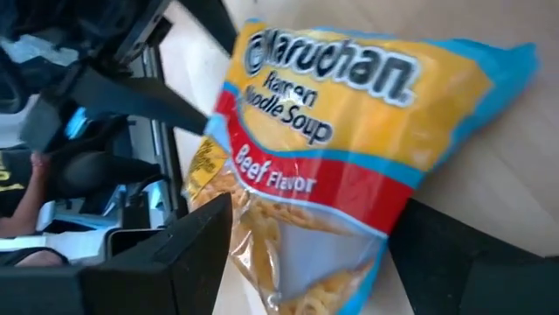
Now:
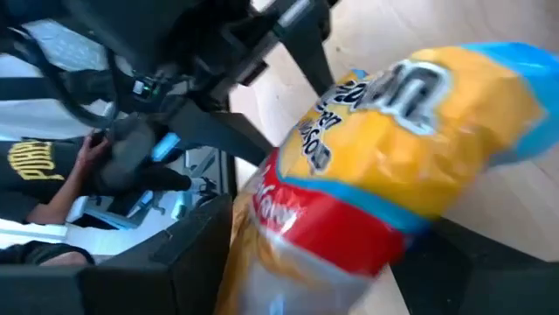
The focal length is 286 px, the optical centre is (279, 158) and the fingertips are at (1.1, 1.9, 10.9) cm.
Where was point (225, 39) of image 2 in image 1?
out of view
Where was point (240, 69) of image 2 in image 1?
[140, 28]
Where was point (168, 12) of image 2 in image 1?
out of view
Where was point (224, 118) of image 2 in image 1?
[134, 83]
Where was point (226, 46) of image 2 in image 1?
[107, 5]
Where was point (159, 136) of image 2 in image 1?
[67, 111]
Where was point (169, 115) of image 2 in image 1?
[69, 86]
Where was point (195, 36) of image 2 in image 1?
out of view
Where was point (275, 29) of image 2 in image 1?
out of view
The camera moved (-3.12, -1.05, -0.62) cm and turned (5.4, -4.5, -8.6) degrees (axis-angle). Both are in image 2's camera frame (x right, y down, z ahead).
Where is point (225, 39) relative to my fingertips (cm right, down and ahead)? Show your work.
In image 1: out of view, so can't triangulate
Depth by eye ≈ 14.3 cm
Right of the camera = (x − centre x) × depth / focal length = (225 − 279) × 14.3 / 286 = -2.7 cm
Down from the camera = (y − centre y) × depth / focal length = (39 − 158) × 14.3 / 286 = -6.0 cm
From the fingertips = (right, down, depth) − fingertips = (-2.7, -6.0, 14.3) − (1.1, 1.9, 10.9) = (-3.8, -7.9, 3.4) cm
Between the fingers? no
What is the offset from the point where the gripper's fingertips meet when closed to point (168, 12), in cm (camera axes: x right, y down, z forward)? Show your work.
In image 1: out of view, so can't triangulate
Depth by eye ≈ 11.4 cm
Right of the camera = (x − centre x) × depth / focal length = (168 − 279) × 11.4 / 286 = -4.4 cm
Down from the camera = (y − centre y) × depth / focal length = (12 − 158) × 11.4 / 286 = -5.8 cm
From the fingertips = (right, down, depth) − fingertips = (-4.4, -5.8, 11.4) − (1.1, 1.9, 10.9) = (-5.5, -7.7, 0.5) cm
Between the fingers? no
